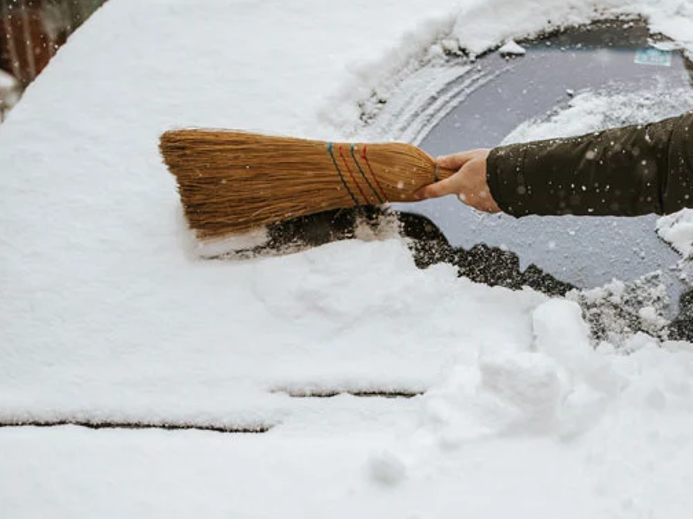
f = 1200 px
Measured from the camera, is the spot at x=638, y=446 farther than the broom at x=285, y=176?
A. No
B. Yes

A

The spot at x=323, y=413 — depth?
A. 151 cm
B. 72 cm

A

how much deeper in the frame is the spot at x=281, y=106 than the spot at x=624, y=445
A. 44 cm
B. 73 cm
C. 26 cm
D. 16 cm

A

